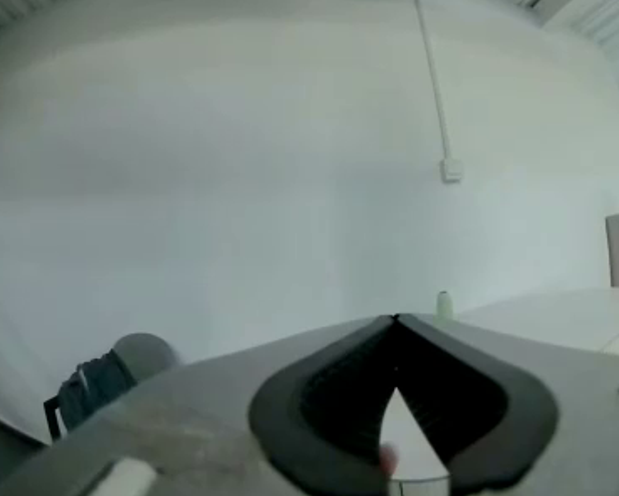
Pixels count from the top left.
Looking through the camera, the plain white wall located at (264, 138) is about 33.4 in away.
distance from the spot at pixel (599, 220) to the plain white wall located at (264, 138) is roughly 71.4 in
The spot at pixel (599, 220) lies at roughly 32.7 in from the camera.
The picture puts the spot at pixel (594, 257) at a depth of 33.2 in.
